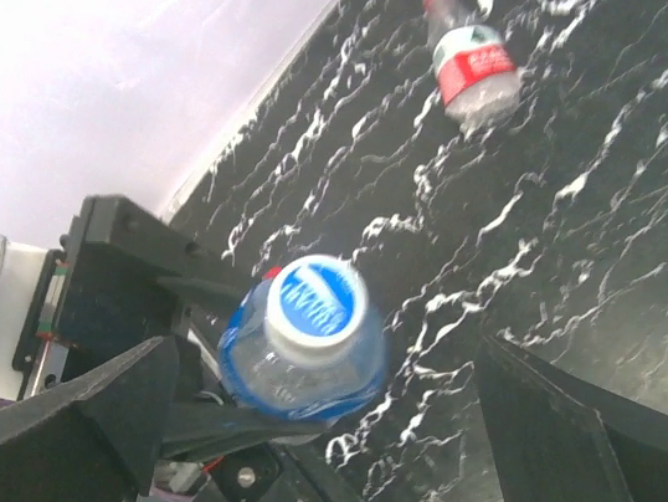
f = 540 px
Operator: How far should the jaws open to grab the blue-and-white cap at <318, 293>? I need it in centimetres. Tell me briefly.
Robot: I'd put it at 3.2 cm.
